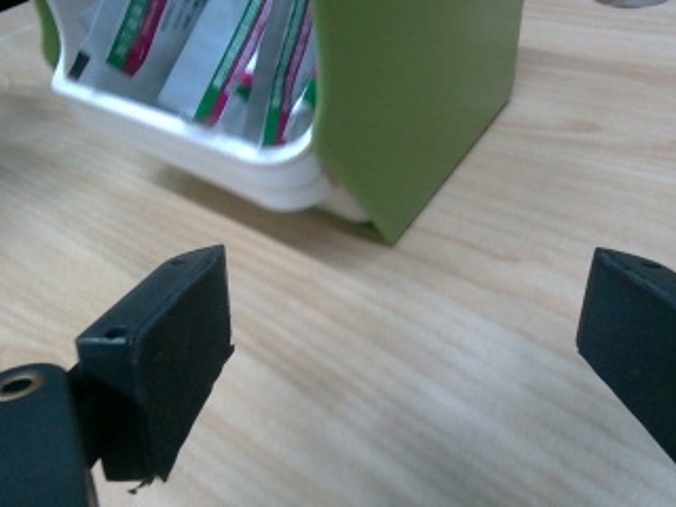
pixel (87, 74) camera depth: 17.6 cm
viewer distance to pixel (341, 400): 13.9 cm
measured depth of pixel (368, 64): 12.2 cm
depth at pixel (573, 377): 13.2 cm
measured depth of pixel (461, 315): 15.2 cm
